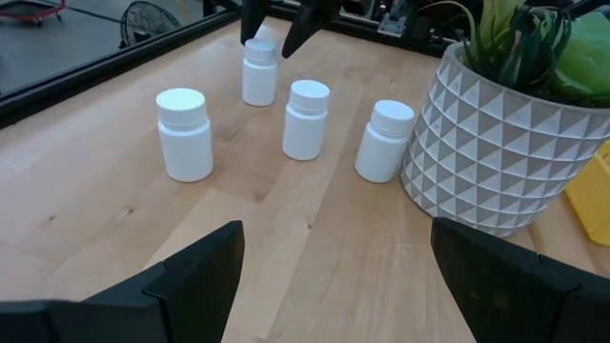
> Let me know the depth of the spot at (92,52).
about 230.1 centimeters
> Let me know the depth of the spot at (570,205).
about 32.0 centimeters
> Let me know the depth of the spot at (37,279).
about 18.6 centimeters
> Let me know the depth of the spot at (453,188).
about 24.8 centimeters
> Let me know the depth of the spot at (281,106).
about 38.9 centimeters
